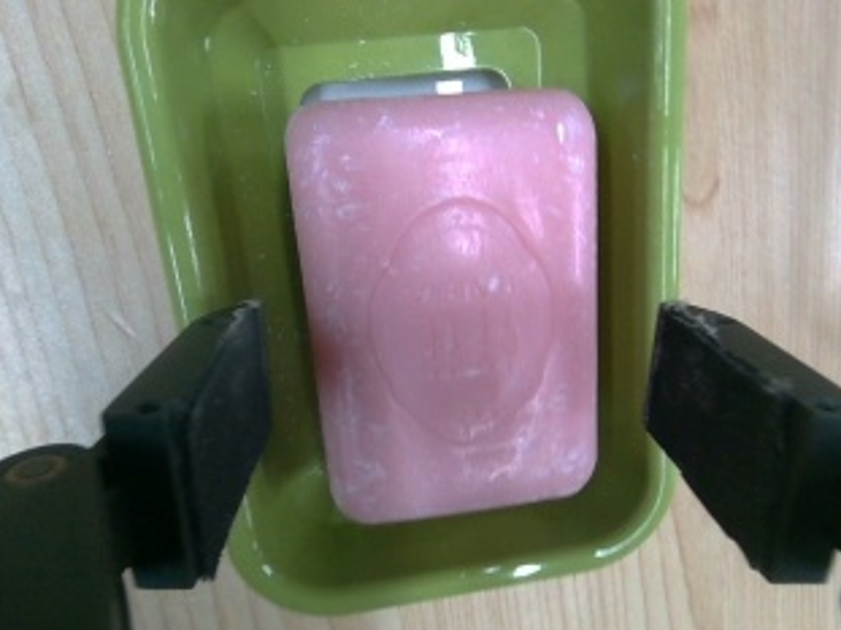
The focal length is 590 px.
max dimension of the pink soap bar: 74 mm
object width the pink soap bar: 51 mm
